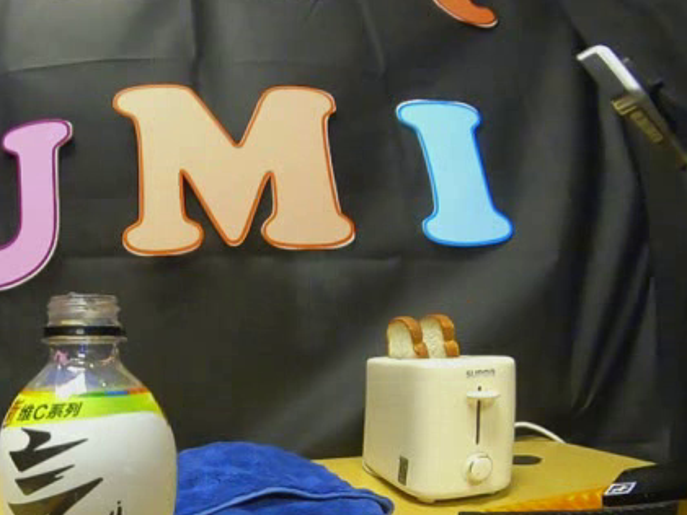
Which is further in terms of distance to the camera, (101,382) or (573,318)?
(573,318)

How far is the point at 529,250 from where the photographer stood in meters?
0.846

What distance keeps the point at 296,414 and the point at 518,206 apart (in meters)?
0.537

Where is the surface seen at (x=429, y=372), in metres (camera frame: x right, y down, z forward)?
(0.087, 0.117, 0.489)

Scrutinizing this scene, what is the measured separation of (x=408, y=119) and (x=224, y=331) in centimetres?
50.2

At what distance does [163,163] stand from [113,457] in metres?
0.657

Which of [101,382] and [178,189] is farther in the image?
[178,189]

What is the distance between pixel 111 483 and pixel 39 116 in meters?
0.778

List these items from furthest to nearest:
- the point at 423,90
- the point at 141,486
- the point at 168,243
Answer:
1. the point at 423,90
2. the point at 168,243
3. the point at 141,486

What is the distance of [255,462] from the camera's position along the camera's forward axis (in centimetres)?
44.8

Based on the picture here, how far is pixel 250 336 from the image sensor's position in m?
0.689

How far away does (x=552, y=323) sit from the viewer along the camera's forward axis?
81.6cm

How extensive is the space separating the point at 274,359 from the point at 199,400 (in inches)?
4.75

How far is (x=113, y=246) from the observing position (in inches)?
26.44

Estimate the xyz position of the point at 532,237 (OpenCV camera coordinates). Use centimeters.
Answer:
(32.7, -5.1, 85.1)

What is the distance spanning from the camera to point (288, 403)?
0.690m

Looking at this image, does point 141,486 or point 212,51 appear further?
point 212,51

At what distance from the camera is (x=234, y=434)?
0.657 meters

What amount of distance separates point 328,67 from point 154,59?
0.940 feet

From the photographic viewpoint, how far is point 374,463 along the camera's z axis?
1.917 ft

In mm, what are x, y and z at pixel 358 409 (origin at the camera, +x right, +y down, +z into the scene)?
(29, 236, 708)

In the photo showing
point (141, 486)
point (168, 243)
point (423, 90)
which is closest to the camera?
point (141, 486)

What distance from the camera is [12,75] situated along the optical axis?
715 mm
